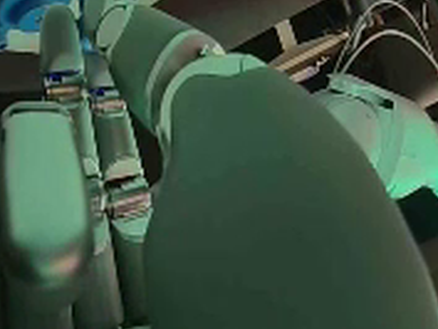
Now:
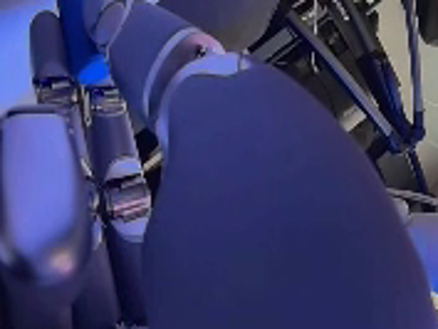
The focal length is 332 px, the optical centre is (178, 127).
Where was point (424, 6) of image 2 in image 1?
out of view
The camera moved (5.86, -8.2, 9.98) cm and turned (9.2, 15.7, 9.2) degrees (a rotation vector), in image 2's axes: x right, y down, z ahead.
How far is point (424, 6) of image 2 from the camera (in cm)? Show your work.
Match in image 1: out of view, so can't triangulate
Depth by eye ≈ 227.3 cm
